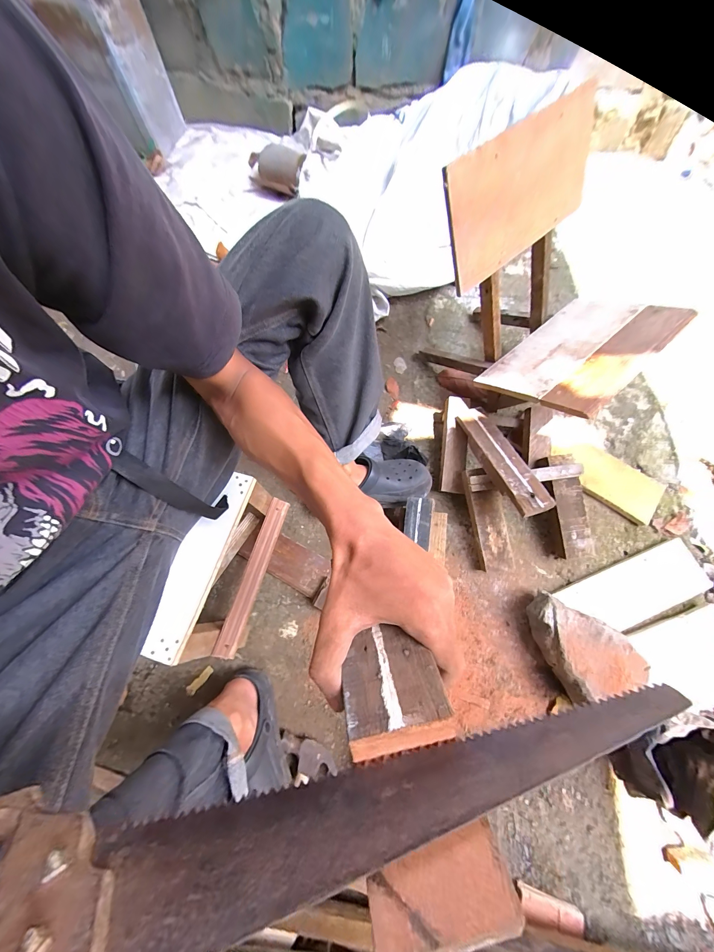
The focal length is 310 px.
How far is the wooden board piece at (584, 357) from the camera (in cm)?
61.8
